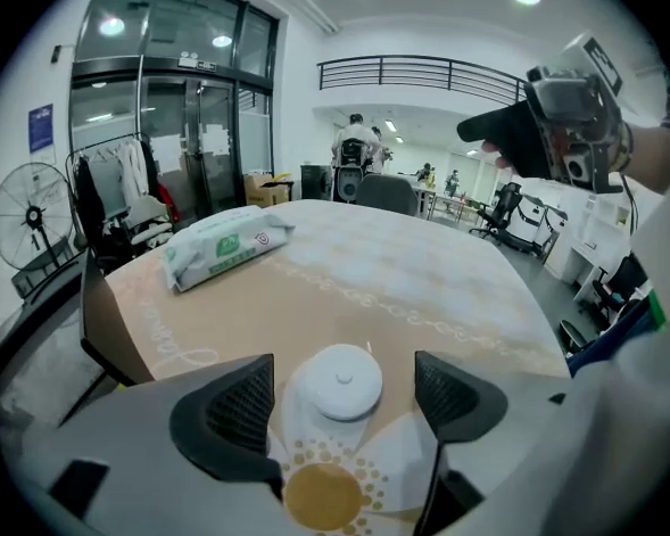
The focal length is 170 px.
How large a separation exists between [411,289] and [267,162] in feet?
14.595

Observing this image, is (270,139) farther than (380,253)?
Yes

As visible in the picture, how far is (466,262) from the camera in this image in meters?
0.271

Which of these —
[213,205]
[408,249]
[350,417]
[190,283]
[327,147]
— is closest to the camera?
[350,417]

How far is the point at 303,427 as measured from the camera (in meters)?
0.081

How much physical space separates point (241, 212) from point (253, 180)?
131.57 inches

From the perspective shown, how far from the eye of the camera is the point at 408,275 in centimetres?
22.6

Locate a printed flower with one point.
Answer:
[321,496]

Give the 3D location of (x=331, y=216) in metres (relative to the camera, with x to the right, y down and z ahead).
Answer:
(-0.009, -0.132, 0.434)

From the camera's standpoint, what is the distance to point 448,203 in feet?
11.868

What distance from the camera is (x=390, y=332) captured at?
0.482 ft

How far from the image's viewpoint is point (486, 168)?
453.8cm

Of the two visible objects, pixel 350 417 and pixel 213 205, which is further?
pixel 213 205

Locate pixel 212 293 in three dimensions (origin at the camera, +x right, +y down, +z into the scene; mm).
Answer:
(-144, 28, 178)

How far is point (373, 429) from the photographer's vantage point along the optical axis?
8.2 centimetres

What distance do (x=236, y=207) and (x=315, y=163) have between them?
2644mm

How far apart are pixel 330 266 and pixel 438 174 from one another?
308.15 inches

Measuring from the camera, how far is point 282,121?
2.999 meters
